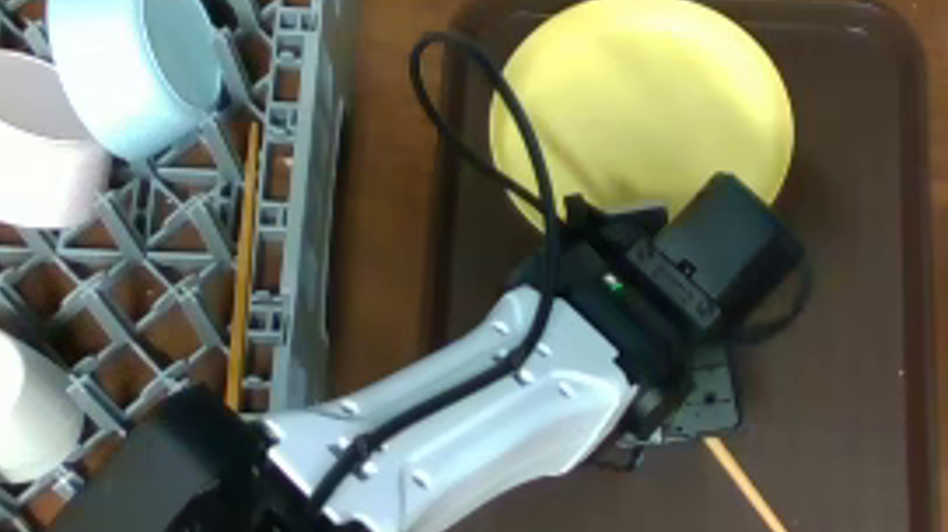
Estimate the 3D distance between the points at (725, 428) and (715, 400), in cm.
1.5
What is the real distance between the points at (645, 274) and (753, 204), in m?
0.06
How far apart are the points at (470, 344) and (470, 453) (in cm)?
5.6
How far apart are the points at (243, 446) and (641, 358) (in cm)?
19.4
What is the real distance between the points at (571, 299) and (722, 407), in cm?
20.5
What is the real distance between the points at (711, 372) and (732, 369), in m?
0.01
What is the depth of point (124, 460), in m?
0.47
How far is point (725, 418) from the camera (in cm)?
80.5
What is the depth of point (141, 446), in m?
0.47
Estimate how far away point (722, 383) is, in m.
0.81
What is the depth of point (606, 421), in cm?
61.0
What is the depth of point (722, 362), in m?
0.81
